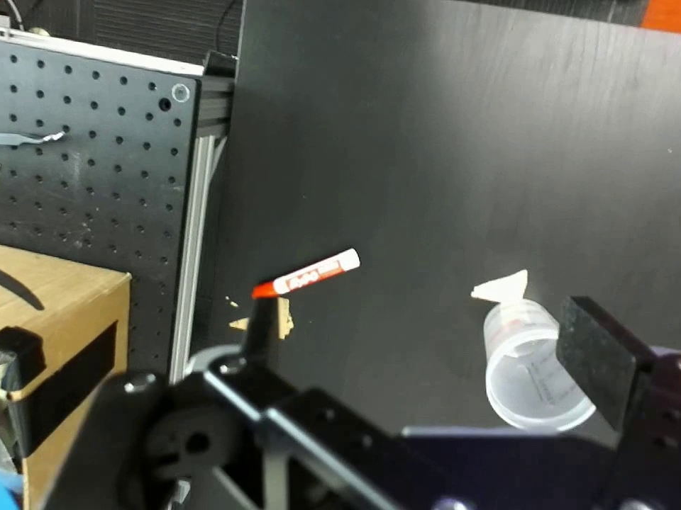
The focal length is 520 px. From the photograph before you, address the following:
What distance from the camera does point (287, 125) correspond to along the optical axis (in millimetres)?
510

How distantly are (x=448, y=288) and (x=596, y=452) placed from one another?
0.46m

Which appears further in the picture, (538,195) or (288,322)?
(288,322)

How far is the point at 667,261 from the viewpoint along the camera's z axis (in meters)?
0.52

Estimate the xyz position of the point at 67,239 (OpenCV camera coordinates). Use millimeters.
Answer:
(-262, -15, 491)

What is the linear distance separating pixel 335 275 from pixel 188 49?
92.9cm

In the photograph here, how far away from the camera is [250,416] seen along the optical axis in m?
0.10

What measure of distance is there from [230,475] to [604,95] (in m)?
0.49

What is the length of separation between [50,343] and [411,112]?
36.4cm

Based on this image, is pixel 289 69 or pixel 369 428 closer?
pixel 369 428

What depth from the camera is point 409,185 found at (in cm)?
51.8

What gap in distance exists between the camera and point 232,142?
52.1 centimetres

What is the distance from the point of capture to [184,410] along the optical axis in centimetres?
10.9

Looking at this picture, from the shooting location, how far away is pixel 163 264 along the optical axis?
1.590ft

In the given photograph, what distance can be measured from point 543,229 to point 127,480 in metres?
0.50

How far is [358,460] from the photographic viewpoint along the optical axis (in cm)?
8.1

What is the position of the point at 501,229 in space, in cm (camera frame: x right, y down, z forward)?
(15.9, -2.6, 52.4)

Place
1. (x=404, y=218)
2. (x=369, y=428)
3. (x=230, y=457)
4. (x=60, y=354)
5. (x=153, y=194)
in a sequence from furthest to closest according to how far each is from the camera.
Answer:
(x=404, y=218), (x=153, y=194), (x=60, y=354), (x=230, y=457), (x=369, y=428)

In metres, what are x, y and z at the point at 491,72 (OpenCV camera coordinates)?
(0.136, -0.166, 0.480)

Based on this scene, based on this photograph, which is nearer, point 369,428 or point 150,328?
point 369,428

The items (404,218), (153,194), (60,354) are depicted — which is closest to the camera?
(60,354)

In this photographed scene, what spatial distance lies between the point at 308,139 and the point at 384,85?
0.09 metres

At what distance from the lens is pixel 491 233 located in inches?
20.72
